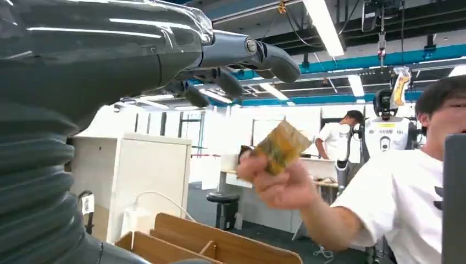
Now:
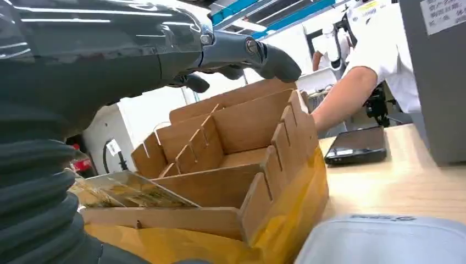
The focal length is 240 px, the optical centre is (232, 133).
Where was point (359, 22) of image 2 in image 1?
[374, 136]
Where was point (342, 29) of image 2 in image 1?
[356, 134]
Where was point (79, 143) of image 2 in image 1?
hidden
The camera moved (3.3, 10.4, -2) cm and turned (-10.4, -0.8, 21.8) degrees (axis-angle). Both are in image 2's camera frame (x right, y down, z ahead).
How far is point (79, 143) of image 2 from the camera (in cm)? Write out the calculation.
Match in image 1: hidden, so can't triangulate
Depth by eye ≈ 105.2 cm
